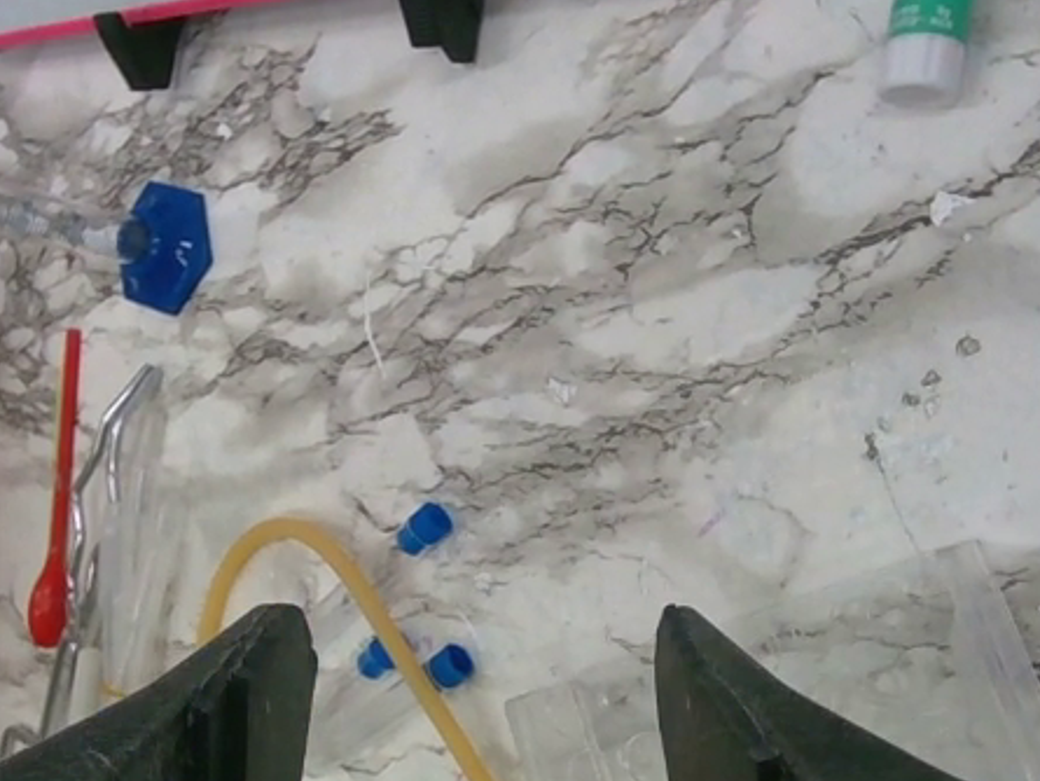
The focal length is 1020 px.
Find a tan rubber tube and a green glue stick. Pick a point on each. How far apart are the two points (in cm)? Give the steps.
Tan rubber tube: at (279, 529), depth ≈ 38.2 cm
Green glue stick: at (919, 85), depth ≈ 25.1 cm
Difference across the image ≈ 22.1 cm
Depth difference = 38.2 - 25.1 = 13.1 cm
Straight-line distance = √(difference across the image² + depth difference²) = √(22.1² + 13.1²) = 25.7 cm
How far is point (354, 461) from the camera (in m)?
0.37
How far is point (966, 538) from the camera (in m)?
0.26
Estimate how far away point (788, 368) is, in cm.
28.5
